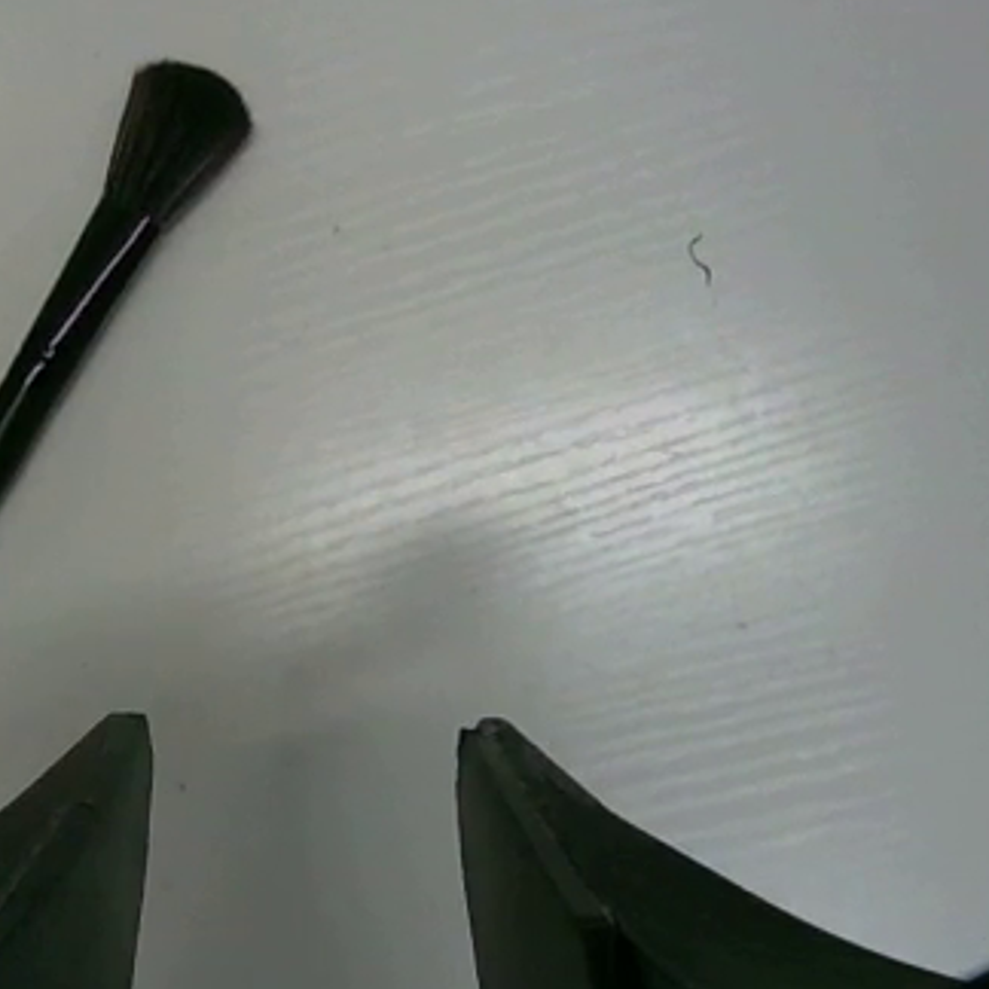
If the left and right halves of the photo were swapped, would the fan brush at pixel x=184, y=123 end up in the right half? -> Yes
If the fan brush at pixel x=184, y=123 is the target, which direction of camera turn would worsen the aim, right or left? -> Right
